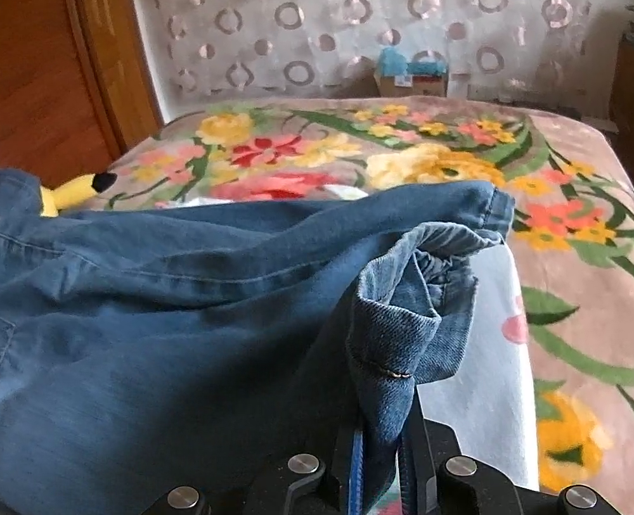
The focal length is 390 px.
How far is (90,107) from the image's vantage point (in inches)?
42.67

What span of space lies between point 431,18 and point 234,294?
180.5 centimetres

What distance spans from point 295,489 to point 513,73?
193.2 cm

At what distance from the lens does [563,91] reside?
147.2 cm

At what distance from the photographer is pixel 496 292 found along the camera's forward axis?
21.4 cm

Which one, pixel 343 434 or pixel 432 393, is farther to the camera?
pixel 432 393

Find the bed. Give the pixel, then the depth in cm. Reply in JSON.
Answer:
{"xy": [610, 261], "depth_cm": 54.2}

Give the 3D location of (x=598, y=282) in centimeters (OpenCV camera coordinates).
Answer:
(45.3, 3.4, 51.4)

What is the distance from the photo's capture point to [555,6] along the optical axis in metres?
1.228

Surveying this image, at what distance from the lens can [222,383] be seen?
6.59 inches

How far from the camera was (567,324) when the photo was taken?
1.546ft

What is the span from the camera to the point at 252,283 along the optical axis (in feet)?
0.708

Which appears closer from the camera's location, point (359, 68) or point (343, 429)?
point (343, 429)

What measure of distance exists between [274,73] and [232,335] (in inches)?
77.67

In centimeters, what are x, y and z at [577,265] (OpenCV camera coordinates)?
(43.3, 0.7, 55.1)

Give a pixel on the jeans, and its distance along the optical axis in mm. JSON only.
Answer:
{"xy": [148, 311], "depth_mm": 223}

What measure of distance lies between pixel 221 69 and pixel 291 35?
441 mm

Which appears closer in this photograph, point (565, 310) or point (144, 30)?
point (565, 310)

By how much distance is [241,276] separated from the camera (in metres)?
0.220
